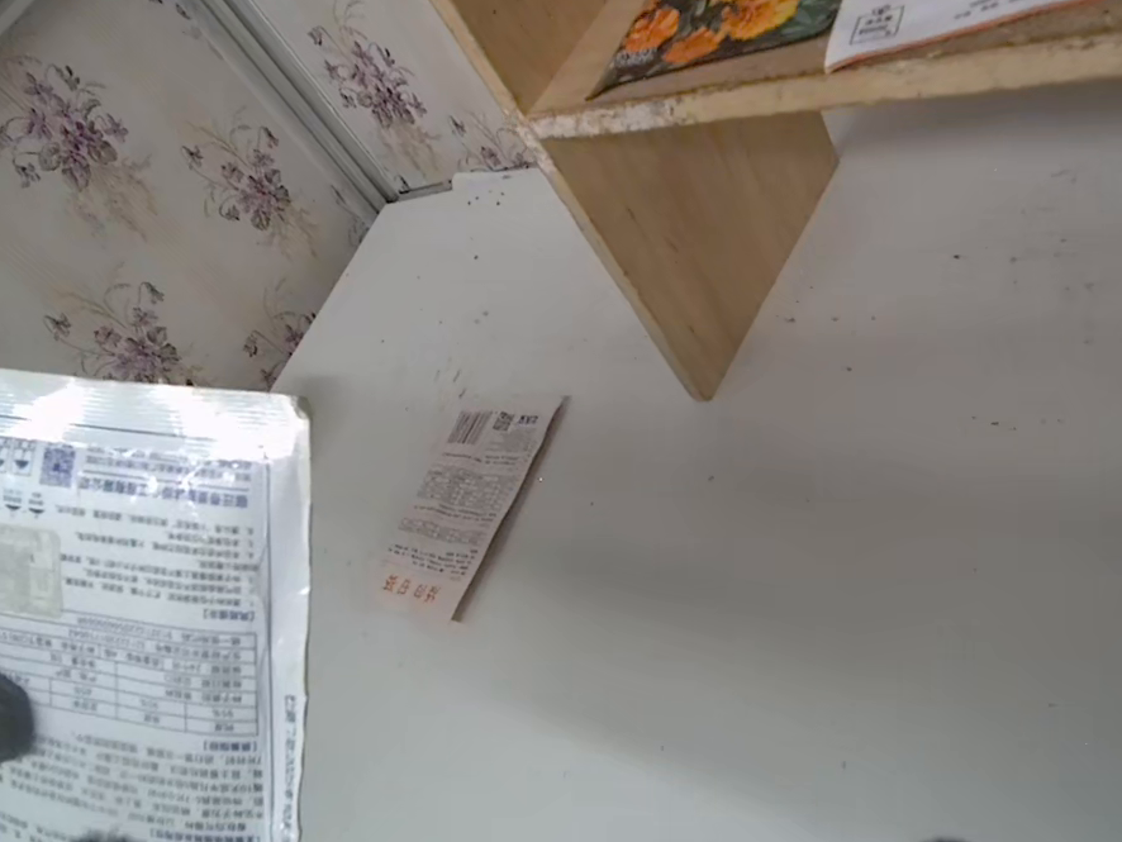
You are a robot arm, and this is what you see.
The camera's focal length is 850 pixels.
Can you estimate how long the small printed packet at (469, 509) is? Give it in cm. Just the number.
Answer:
16.3
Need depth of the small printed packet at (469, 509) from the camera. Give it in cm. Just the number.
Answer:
60.1
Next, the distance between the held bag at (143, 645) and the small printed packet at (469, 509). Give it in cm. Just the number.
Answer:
40.6
